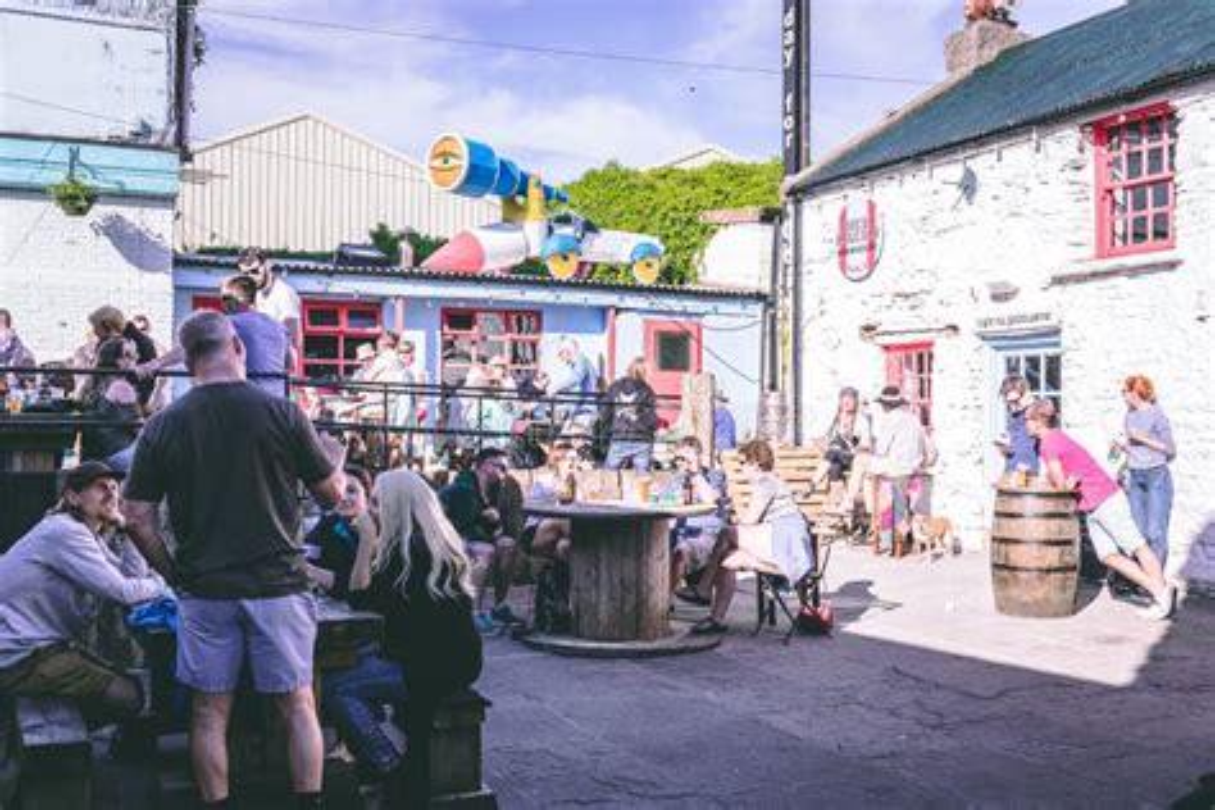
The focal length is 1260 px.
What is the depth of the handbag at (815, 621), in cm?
866.4
